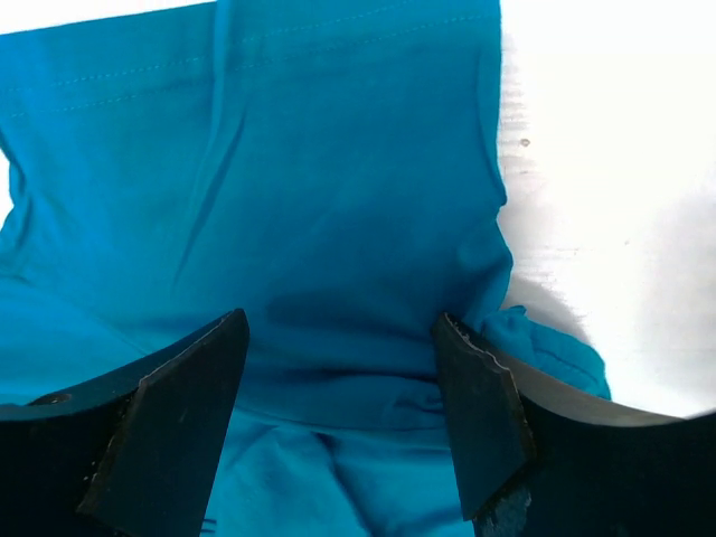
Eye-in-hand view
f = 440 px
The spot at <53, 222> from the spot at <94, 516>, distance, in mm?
124 mm
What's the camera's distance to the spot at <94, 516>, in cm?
6.8 cm
